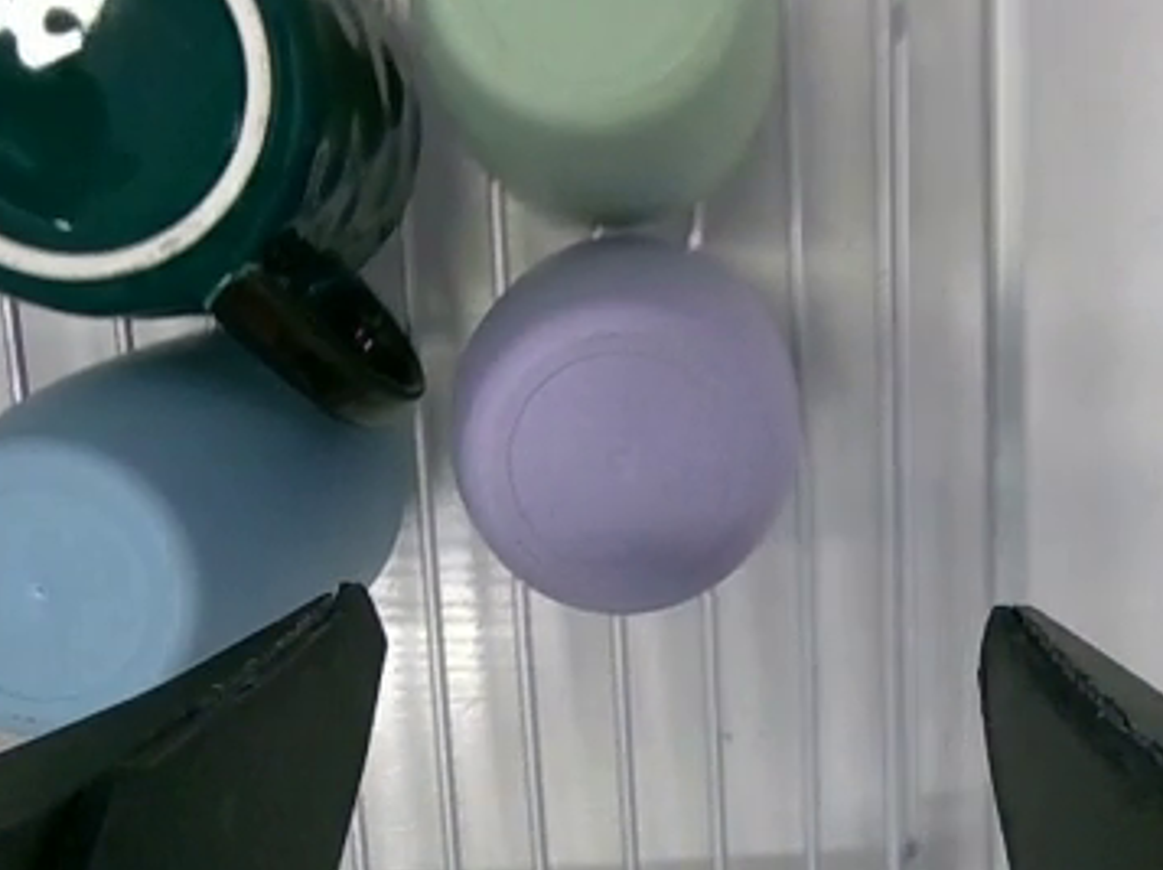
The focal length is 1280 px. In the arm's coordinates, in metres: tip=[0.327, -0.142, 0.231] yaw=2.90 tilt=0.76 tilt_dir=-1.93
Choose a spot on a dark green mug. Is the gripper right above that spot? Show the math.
Dark green mug: pixel (122, 99)
Spot straight below the gripper: (654, 533)
Offset right in the image ≈ -0.090 m
Offset up in the image ≈ 0.072 m
Image right, in the arm's axes = (cos(yaw), sin(yaw)) = (cos(2.90), sin(2.90)) = (-0.971, 0.239)
Image up, in the arm's axes = (-sin(yaw), cos(yaw)) = (-0.239, -0.971)
Move = offset right × image right + offset up × image up = -0.090 × (-0.971, 0.239) + 0.072 × (-0.239, -0.971) = (0.070, -0.091) m
New position = tip + move = (0.327, -0.142) + (0.070, -0.091) = (0.397, -0.233) m
Length of the move = √(0.070² + (-0.091)²) = 0.115 m
Lined up (within 0.02 m)? 0.115 ≥ 0.02, so no
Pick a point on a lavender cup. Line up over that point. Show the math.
Lavender cup: pixel (627, 386)
Spot straight below the gripper: (654, 533)
Offset right in the image ≈ -0.005 m
Offset up in the image ≈ 0.025 m
Image right, in the arm's axes = (cos(yaw), sin(yaw)) = (cos(2.90), sin(2.90)) = (-0.971, 0.239)
Image up, in the arm's axes = (-sin(yaw), cos(yaw)) = (-0.239, -0.971)
Move = offset right × image right + offset up × image up = -0.005 × (-0.971, 0.239) + 0.025 × (-0.239, -0.971) = (-0.001, -0.025) m
New position = tip + move = (0.327, -0.142) + (-0.001, -0.025) = (0.326, -0.167) m
Length of the move = √((-0.001)² + (-0.025)²) = 0.025 m
Lined up before moving (within 0.02 m)? 0.025 ≥ 0.02, so no
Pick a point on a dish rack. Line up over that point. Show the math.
Dish rack: pixel (685, 842)
Spot straight below the gripper: (654, 533)
Offset right in the image ≈ 0.017 m
Offset up in the image ≈ -0.123 m
Image right, in the arm's axes = (cos(yaw), sin(yaw)) = (cos(2.90), sin(2.90)) = (-0.971, 0.239)
Image up, in the arm's axes = (-sin(yaw), cos(yaw)) = (-0.239, -0.971)
Move = offset right × image right + offset up × image up = 0.017 × (-0.971, 0.239) + (-0.123) × (-0.239, -0.971) = (0.013, 0.123) m
New position = tip + move = (0.327, -0.142) + (0.013, 0.123) = (0.340, -0.019) m
Length of the move = √(0.013² + 0.123²) = 0.124 m
Lined up before moving (within 0.02 m)? 0.124 ≥ 0.02, so no
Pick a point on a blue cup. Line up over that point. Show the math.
Blue cup: pixel (164, 500)
Spot straight below the gripper: (654, 533)
Offset right in the image ≈ -0.081 m
Offset up in the image ≈ 0.005 m
Image right, in the arm's axes = (cos(yaw), sin(yaw)) = (cos(2.90), sin(2.90)) = (-0.971, 0.239)
Image up, in the arm's axes = (-sin(yaw), cos(yaw)) = (-0.239, -0.971)
Move = offset right × image right + offset up × image up = -0.081 × (-0.971, 0.239) + 0.005 × (-0.239, -0.971) = (0.077, -0.024) m
New position = tip + move = (0.327, -0.142) + (0.077, -0.024) = (0.404, -0.166) m
Length of the move = √(0.077² + (-0.024)²) = 0.081 m
Lined up before moving (within 0.02 m)? 0.081 ≥ 0.02, so no
